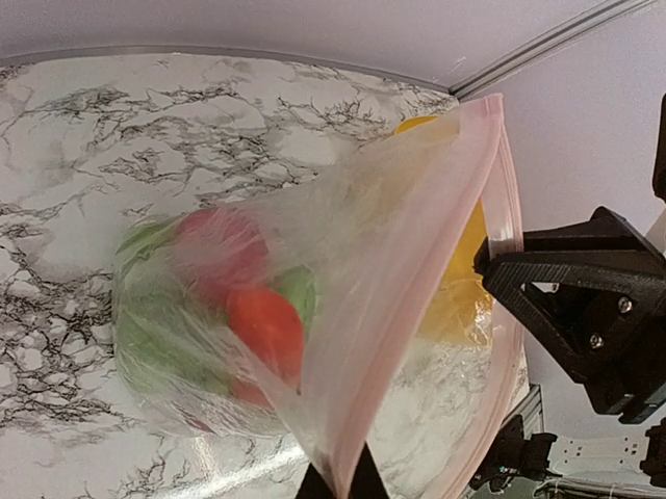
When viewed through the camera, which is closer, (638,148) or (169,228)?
(169,228)

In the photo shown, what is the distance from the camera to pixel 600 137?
527mm

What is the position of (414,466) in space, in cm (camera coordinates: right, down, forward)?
(11.5, 32.2, 46.6)

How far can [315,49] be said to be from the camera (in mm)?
493

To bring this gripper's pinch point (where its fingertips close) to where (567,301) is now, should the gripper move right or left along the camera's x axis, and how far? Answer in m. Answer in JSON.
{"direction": "right", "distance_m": 0.104}

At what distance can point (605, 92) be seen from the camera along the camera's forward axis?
0.495 metres

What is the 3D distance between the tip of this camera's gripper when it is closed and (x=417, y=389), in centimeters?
44.2

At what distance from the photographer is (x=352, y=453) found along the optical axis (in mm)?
75

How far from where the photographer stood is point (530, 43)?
55.9cm

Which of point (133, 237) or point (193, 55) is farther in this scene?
point (193, 55)

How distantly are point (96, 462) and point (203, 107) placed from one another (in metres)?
0.418

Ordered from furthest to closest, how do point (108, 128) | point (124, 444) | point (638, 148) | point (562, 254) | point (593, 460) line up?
point (638, 148) > point (593, 460) > point (108, 128) > point (124, 444) > point (562, 254)

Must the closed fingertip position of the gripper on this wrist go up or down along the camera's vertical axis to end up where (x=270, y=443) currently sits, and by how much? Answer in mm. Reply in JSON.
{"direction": "down", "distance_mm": 160}

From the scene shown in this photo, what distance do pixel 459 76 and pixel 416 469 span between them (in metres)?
0.771

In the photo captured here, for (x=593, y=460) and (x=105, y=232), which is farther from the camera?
(x=593, y=460)

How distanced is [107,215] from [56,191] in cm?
6.5

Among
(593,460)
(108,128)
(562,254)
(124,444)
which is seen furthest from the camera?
(593,460)

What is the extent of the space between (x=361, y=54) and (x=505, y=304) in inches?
21.56

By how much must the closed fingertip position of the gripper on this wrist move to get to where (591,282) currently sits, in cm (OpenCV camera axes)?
(9.5, -4.3, 1.7)

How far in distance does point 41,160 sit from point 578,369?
0.470m

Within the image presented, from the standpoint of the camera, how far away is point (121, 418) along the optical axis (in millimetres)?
277

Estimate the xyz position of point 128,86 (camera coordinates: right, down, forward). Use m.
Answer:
(-0.251, -0.202, 0.333)

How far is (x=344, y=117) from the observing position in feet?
1.679

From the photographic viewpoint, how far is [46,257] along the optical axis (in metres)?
0.263

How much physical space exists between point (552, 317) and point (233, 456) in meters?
0.347

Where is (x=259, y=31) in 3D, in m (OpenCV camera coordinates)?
(-0.113, -0.317, 0.417)

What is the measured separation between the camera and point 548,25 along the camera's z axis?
1.644ft
